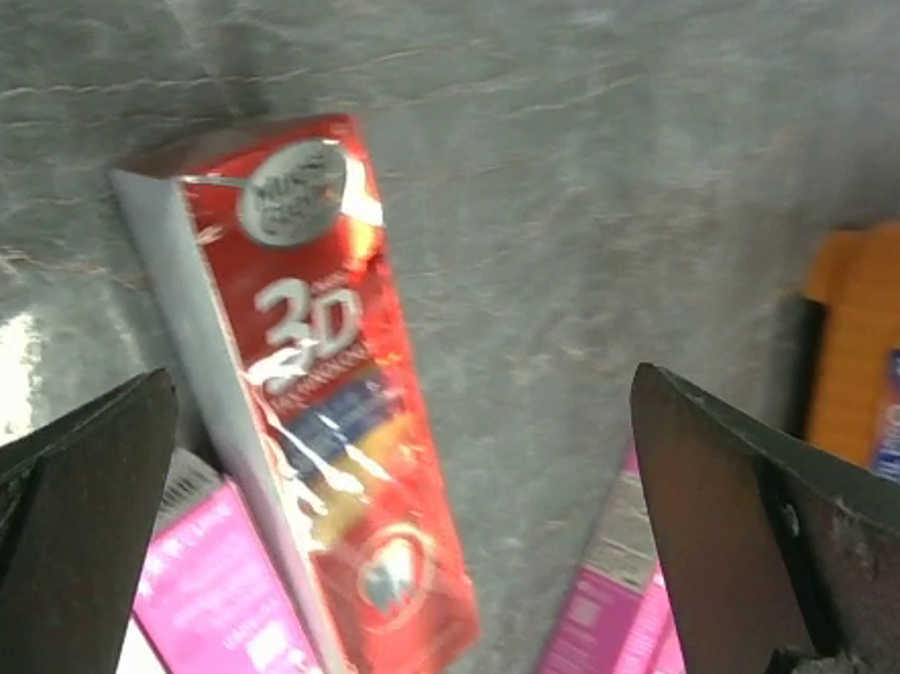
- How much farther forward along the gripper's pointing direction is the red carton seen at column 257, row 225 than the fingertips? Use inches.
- 2.4in
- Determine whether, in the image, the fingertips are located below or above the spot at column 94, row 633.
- above
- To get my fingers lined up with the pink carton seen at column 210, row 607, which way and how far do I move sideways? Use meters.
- left 0.053m
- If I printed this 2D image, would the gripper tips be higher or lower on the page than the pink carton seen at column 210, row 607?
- higher
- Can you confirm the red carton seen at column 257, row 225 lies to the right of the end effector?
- nope
